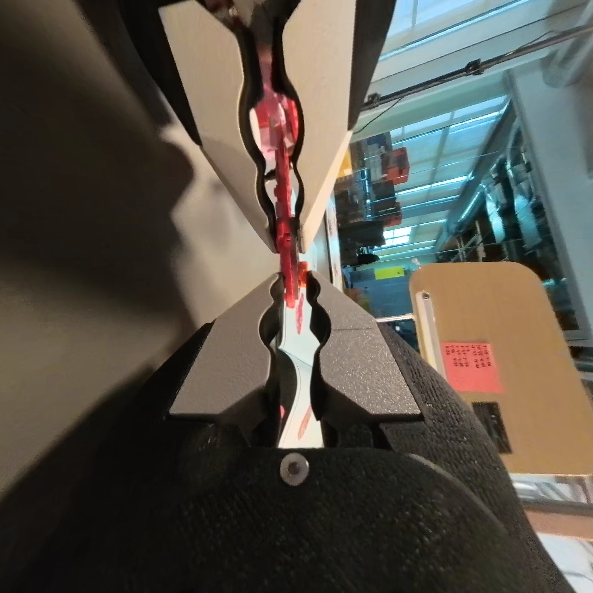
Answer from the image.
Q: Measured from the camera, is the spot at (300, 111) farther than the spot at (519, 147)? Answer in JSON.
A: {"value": false}
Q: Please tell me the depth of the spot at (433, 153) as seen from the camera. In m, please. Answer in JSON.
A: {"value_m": 4.38}
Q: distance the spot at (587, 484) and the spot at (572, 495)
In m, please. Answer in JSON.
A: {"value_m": 0.29}
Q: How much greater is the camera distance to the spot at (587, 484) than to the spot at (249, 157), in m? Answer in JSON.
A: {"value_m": 2.72}
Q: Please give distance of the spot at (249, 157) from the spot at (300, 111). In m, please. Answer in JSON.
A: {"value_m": 0.03}
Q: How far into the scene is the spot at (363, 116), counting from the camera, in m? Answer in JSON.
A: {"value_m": 3.13}
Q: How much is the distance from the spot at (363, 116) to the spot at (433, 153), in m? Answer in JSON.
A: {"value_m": 2.02}
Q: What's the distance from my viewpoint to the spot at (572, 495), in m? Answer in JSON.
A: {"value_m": 2.97}
